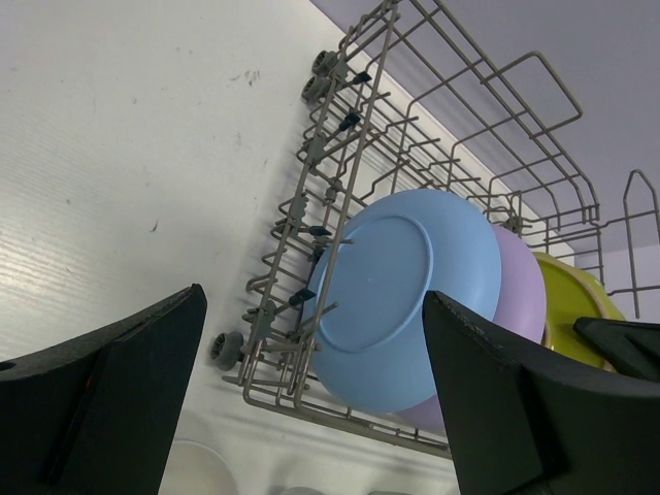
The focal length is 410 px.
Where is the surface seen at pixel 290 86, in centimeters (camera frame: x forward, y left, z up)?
(49.6, 4.7, 20.2)

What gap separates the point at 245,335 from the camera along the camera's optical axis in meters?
0.400

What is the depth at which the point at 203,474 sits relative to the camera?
1.025 feet

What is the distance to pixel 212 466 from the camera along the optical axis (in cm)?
30.4

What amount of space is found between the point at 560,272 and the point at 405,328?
0.178 meters

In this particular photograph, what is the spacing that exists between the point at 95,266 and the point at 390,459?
392mm

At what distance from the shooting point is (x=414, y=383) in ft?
0.895

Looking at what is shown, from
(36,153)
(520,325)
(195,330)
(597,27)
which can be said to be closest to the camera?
(195,330)

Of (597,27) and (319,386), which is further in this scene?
(597,27)

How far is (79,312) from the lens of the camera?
317 millimetres

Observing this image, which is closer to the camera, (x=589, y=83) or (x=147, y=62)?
(x=147, y=62)

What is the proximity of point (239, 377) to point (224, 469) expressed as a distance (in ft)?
0.247

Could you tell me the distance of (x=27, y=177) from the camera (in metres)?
0.313

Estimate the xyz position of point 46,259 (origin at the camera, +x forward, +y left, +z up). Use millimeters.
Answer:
(310, 219, -7)

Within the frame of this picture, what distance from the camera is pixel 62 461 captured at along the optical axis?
0.240 ft

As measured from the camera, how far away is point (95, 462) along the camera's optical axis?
0.083 metres

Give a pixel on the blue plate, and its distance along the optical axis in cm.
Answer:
[398,299], 28.7 cm

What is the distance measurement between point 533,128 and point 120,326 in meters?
0.667
